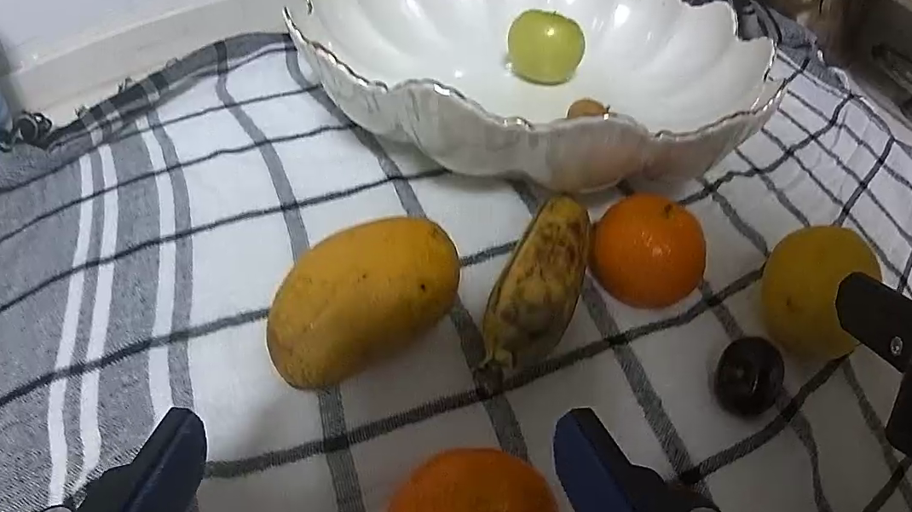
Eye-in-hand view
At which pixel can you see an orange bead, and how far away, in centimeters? No orange bead in view, so I can't say.
open gripper how much for the mango? Roughly is fine. About 5cm
Locate a white scalloped bowl and estimate the distance from the camera (centimeters). [471, 148], 20cm
Am I right that the banana is wider than 1.9cm? Answer yes or no. Yes
